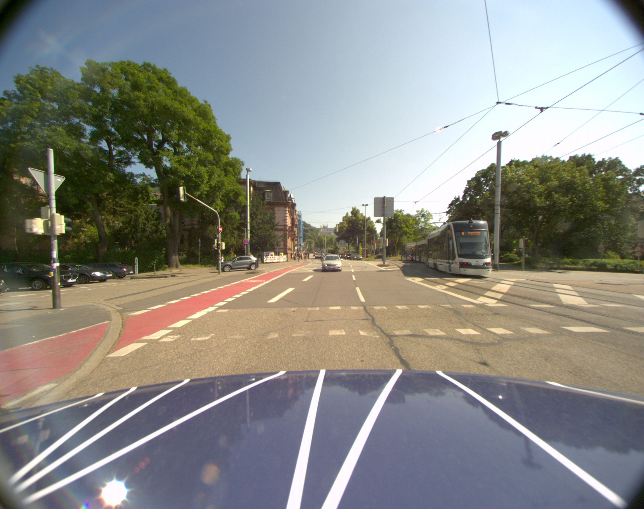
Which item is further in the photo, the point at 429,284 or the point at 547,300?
the point at 429,284

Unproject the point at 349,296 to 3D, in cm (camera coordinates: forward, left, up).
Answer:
(905, -106, -159)

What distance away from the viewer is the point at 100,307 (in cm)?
786

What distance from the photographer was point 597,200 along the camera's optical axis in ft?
82.9

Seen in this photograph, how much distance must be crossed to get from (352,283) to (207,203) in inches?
788

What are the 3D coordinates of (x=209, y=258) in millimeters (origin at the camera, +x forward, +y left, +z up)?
(29061, 14567, -154)

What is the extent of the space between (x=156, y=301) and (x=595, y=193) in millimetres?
37042

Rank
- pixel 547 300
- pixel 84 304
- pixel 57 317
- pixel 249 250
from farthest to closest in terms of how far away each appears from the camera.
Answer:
pixel 249 250 → pixel 84 304 → pixel 547 300 → pixel 57 317

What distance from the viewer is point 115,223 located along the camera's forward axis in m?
36.2

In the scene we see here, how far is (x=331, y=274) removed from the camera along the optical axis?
17.5m

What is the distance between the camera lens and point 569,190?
24.9 meters

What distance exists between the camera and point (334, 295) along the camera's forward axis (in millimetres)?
9240

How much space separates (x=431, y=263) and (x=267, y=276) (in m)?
15.0

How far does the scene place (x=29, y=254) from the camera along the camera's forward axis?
70.8ft

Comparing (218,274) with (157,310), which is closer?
(157,310)

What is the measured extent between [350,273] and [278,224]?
15.8m

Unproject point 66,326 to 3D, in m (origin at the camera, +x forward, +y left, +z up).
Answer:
(5.65, 6.41, -1.72)

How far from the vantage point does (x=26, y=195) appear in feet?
65.7

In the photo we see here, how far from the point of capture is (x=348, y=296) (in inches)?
354

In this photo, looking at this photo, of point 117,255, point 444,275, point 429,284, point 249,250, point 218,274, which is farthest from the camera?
point 249,250

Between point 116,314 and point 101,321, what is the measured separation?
96 cm

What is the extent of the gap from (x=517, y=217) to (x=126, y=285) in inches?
1595

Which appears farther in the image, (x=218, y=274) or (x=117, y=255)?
(x=117, y=255)
